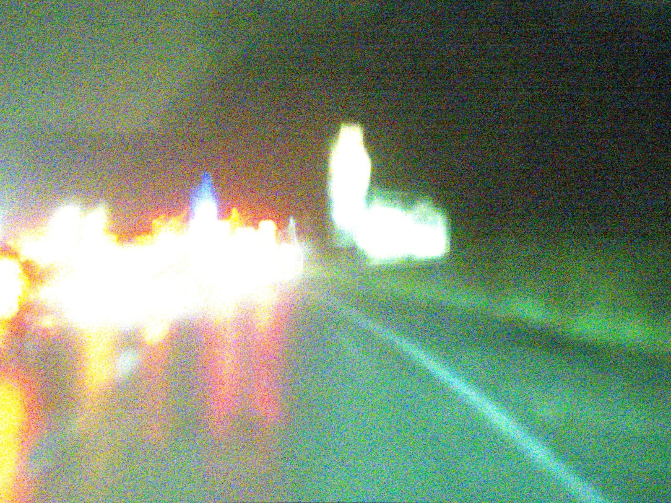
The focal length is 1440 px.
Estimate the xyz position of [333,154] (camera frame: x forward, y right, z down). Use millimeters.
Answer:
(41472, -58, -2778)

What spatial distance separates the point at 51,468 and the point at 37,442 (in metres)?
1.05

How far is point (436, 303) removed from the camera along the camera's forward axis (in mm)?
33356

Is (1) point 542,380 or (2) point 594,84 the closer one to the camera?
(1) point 542,380

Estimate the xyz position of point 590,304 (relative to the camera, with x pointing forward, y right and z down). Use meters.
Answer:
(26.91, 4.77, 0.97)

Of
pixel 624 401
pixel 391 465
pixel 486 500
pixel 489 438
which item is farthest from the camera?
pixel 624 401

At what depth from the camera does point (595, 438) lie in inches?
422

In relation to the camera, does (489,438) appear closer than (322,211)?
Yes

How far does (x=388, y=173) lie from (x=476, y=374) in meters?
27.1

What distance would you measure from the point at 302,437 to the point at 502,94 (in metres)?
51.2

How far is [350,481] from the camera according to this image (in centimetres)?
901

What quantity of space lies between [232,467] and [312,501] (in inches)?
55.7

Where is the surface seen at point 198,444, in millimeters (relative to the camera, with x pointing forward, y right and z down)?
(10314, -980, 1376)

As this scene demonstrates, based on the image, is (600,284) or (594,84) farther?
(594,84)

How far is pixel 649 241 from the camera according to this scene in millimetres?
25215

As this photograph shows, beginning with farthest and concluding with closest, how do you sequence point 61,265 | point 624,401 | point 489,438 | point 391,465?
point 61,265
point 624,401
point 489,438
point 391,465

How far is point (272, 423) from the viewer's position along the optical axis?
1136 cm

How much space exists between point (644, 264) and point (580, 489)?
17.0 m

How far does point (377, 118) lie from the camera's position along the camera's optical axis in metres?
41.4

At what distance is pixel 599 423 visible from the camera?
11.8 meters

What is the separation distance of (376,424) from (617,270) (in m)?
15.2

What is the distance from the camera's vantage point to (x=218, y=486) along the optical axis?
849cm

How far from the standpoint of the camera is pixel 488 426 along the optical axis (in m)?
11.3
